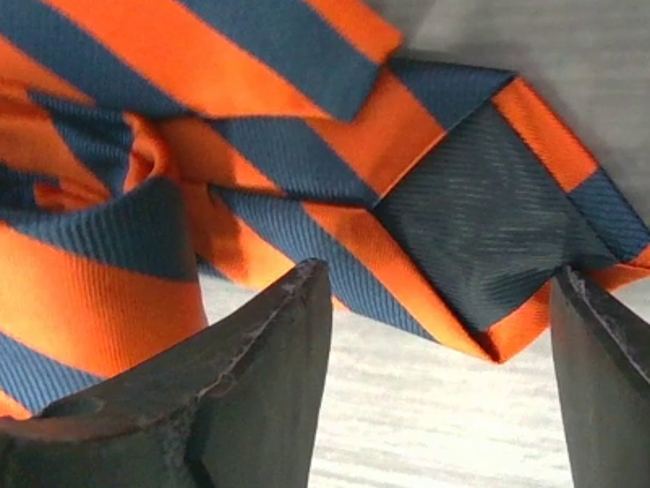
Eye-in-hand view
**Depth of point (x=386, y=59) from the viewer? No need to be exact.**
~128 millimeters

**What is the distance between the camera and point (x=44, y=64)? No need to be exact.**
~155 millimeters

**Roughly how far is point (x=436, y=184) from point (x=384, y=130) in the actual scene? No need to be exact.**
~15 millimeters

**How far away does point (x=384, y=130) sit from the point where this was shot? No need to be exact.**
~135 millimeters

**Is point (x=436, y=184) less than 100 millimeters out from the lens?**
no

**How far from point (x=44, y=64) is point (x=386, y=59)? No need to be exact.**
~74 millimeters

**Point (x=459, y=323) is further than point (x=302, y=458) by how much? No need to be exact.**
~31 millimeters

